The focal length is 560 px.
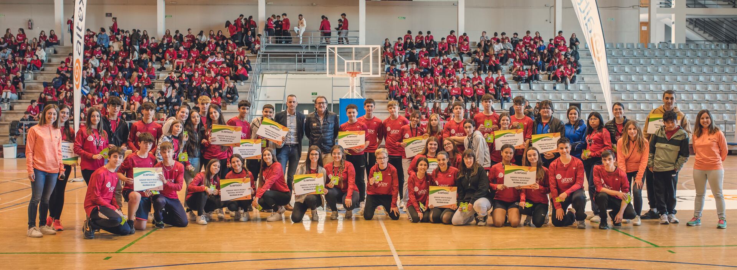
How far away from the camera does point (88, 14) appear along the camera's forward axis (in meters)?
26.0

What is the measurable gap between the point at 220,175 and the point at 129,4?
70.7 ft

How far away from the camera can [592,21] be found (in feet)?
27.4

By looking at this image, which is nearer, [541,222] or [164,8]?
[541,222]

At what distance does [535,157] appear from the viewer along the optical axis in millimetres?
6625

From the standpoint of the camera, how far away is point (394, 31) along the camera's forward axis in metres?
26.9

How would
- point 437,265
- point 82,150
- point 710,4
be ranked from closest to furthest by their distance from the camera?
1. point 437,265
2. point 82,150
3. point 710,4

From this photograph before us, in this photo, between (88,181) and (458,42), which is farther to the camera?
(458,42)

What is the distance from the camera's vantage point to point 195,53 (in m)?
22.1

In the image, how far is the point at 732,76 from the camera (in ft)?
75.9

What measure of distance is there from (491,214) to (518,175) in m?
0.57

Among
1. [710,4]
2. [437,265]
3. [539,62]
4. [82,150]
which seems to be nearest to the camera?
[437,265]

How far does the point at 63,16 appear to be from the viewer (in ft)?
83.4

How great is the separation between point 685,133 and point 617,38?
23.1 m

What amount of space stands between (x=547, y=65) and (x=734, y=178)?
11.8 m

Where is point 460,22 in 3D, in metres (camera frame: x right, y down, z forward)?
(4.02, -4.93, 24.50)

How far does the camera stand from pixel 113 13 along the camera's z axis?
25.9m

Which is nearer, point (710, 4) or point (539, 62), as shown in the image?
point (539, 62)

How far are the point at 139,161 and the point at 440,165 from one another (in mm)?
3526

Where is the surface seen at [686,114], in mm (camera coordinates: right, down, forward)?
(11648, -752, 20500)

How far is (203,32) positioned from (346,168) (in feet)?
60.9

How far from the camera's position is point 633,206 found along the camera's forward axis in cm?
661

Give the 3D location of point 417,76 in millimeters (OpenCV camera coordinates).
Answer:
(1755, -2130, 20234)
